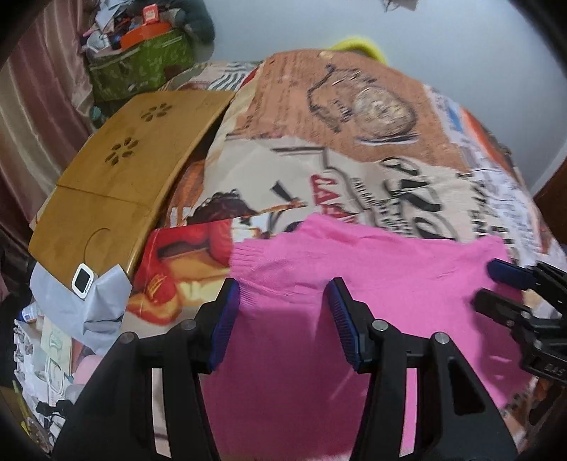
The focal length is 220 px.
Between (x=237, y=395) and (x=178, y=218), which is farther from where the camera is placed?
(x=178, y=218)

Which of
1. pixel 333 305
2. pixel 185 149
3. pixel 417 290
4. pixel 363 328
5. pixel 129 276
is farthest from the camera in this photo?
pixel 185 149

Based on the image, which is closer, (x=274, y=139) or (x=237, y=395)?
(x=237, y=395)

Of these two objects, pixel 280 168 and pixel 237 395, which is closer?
pixel 237 395

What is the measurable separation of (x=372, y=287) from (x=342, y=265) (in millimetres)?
24

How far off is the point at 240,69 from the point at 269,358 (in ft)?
2.505

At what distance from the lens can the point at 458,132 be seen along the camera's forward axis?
0.340m

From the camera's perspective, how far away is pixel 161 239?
169mm

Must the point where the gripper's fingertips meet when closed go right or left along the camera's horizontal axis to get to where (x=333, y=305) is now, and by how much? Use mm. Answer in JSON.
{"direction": "right", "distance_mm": 24}

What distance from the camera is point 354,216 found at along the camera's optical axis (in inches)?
8.60

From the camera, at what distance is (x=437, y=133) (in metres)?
0.320

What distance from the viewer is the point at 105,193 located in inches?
10.50

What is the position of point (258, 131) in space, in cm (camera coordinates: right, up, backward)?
(-3.8, 14.1, -29.2)

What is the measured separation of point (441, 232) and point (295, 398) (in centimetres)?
21.6

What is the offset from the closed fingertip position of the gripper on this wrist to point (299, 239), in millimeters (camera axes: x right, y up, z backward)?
(10, 28, -10)

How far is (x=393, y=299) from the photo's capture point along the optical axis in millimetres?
119

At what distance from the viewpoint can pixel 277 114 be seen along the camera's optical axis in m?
0.311

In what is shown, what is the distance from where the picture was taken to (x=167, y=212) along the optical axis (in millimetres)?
301

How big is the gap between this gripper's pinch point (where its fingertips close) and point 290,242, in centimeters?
2.8

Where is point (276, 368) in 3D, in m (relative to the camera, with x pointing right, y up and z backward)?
(-0.004, -0.075, -0.099)

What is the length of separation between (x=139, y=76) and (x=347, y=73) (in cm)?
106.2

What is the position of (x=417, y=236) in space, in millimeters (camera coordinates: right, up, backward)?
(140, -8, -200)

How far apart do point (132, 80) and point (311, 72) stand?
105.3 centimetres

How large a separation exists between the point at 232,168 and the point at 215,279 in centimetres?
14.7

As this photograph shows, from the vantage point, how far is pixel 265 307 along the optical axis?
4.48 inches

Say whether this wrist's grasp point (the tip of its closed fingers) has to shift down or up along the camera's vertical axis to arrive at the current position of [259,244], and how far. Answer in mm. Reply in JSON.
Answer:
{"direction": "up", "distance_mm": 26}

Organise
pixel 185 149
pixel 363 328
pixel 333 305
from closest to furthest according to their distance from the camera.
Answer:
1. pixel 363 328
2. pixel 333 305
3. pixel 185 149
